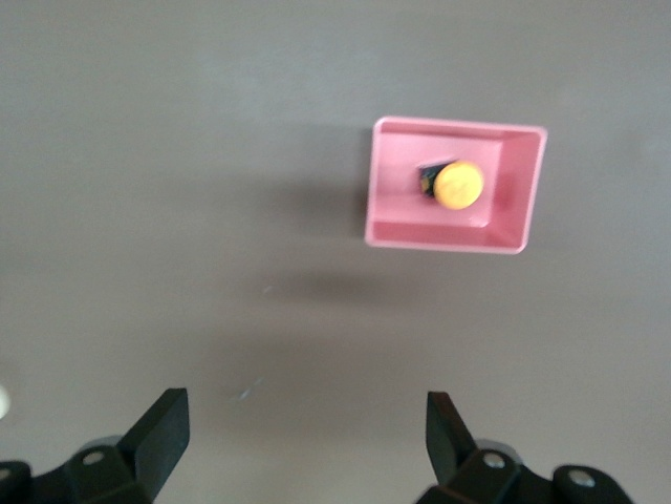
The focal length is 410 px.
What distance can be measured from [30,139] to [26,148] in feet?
0.035

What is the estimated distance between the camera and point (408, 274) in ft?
1.453

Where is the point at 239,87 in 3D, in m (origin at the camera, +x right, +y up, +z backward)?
(-0.094, 0.159, -0.387)

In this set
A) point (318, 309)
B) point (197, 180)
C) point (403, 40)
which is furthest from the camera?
point (318, 309)

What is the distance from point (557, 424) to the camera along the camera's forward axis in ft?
1.640

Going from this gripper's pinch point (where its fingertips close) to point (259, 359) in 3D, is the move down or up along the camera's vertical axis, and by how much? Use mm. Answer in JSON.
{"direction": "down", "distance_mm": 62}

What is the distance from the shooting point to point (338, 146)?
0.404m

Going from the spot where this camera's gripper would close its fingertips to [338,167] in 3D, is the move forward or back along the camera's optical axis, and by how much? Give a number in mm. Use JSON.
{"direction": "forward", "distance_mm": 246}

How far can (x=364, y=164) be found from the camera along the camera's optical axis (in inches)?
16.12

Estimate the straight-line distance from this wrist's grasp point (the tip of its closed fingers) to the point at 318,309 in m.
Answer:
0.288

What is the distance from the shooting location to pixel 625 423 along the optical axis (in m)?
0.501

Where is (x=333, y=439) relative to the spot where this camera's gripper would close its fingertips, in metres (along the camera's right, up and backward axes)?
(0.006, -0.169, -0.335)

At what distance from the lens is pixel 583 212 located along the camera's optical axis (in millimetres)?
428

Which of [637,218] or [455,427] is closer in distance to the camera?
[455,427]

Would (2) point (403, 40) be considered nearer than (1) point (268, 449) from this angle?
Yes

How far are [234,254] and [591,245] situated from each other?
0.386 m

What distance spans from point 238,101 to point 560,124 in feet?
1.047

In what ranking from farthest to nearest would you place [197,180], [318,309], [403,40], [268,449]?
1. [268,449]
2. [318,309]
3. [197,180]
4. [403,40]

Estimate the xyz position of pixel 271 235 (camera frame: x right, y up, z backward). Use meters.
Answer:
(-0.071, 0.019, -0.427)

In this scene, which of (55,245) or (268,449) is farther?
(268,449)

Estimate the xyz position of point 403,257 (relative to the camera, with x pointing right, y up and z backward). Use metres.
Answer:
(0.070, -0.004, -0.437)

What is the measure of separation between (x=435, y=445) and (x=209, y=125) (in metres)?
0.360

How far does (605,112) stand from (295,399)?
1.488ft

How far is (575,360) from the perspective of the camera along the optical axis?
0.476 m

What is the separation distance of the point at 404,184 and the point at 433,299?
0.133 meters

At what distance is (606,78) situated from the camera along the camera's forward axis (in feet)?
1.282

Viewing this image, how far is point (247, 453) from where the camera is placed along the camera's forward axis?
1.647ft
